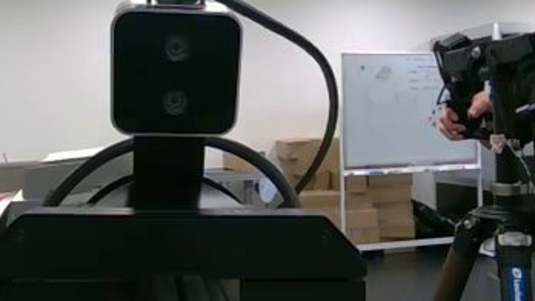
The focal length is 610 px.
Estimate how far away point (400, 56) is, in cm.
504.0
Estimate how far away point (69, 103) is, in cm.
532.9
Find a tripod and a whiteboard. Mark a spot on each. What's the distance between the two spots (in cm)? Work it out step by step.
Tripod: at (514, 228), depth: about 91.5 cm
Whiteboard: at (383, 108), depth: about 499.8 cm
Offset across the image: about 100.4 cm
Depth offset = 499.8 - 91.5 = 408.3 cm
Total distance = sqrt(offset across the image^2 + depth offset^2) = sqrt(100.4^2 + 408.3^2) = 420.5 cm
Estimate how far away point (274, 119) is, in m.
5.62
